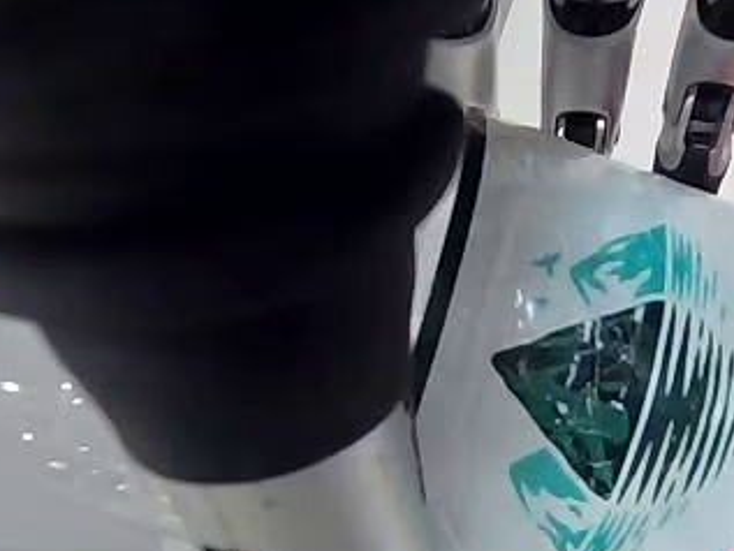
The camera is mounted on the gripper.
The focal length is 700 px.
Between pixel column 45, row 394 and pixel column 716, row 61, which is further from where the shot was taken?
1: pixel column 45, row 394 2: pixel column 716, row 61
2
How long would a straight line from pixel column 424, row 427 to pixel column 716, row 61 be?
1: 4.0 centimetres 2: 7.9 centimetres
2
please estimate depth for pixel column 586, row 329
1: 5.5 centimetres 2: 3.6 centimetres 3: 8.4 centimetres
3
Determine the distance from pixel column 586, row 329 to pixel column 693, row 431. Measure in cm.
2.2 centimetres
please estimate depth for pixel column 424, row 427
1: 9.0 centimetres 2: 4.8 centimetres
1
What's the z-distance of pixel column 693, row 431 from the camera?
1: 5.0 centimetres 2: 8.8 centimetres 3: 15.4 centimetres
2
